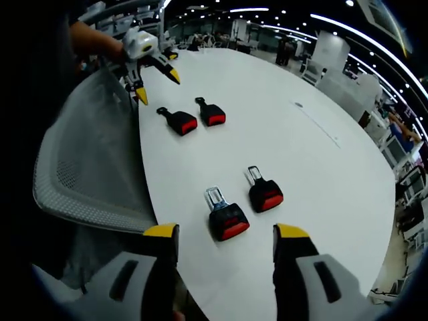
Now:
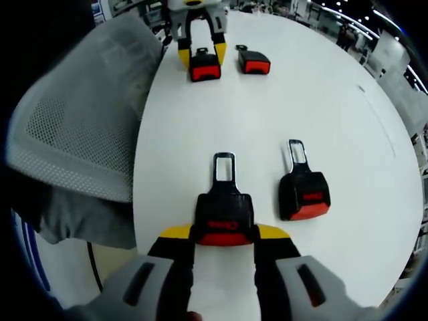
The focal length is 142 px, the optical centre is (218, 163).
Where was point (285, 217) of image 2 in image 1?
[259, 211]
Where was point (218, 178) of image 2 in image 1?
[214, 202]
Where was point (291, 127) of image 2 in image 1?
[247, 158]
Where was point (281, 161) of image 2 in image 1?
[246, 180]
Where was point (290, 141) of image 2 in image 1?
[249, 168]
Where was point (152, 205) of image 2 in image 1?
hidden
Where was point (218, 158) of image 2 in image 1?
[209, 191]
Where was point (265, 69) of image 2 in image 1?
[223, 120]
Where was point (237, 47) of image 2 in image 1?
[196, 100]
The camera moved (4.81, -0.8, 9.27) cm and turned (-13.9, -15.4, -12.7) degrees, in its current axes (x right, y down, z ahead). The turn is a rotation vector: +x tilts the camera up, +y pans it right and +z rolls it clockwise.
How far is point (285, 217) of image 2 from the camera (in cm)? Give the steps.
In image 1: (259, 211)
Lens distortion: too large to triangulate
Depth ~ 11.9 cm
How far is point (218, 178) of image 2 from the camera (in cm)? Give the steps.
In image 1: (214, 202)
Lens distortion: small
Corrected for the turn = (214, 202) rotated by (13.9, 15.4, 12.7) degrees = (247, 170)
Shift in x = 247 - 218 = 29 px
Pixels from centre = 247 - 218 = 29 px
Depth = (focal length * move right - pixels from centre * move ahead) / shift = (142 * 4.81 - 29 * 9.27) / 29 = (683.02 - 268.83) / 29 = 414.19 / 29 = 14.3 cm
